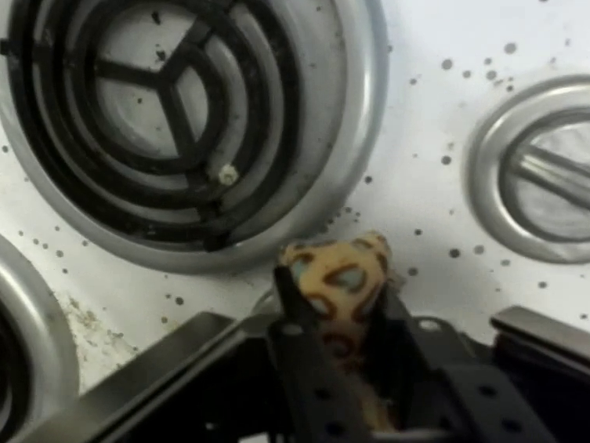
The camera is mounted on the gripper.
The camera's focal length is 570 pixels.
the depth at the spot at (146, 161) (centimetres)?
The depth is 19.6 centimetres.

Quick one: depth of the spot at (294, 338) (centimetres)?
Depth: 11.7 centimetres.

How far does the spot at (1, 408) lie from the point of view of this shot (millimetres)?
238 millimetres, roughly.

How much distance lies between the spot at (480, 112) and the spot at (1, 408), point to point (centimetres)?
Around 22.4 centimetres.

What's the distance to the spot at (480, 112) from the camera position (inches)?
Depth: 7.0 inches.

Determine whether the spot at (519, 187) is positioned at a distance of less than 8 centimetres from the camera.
no

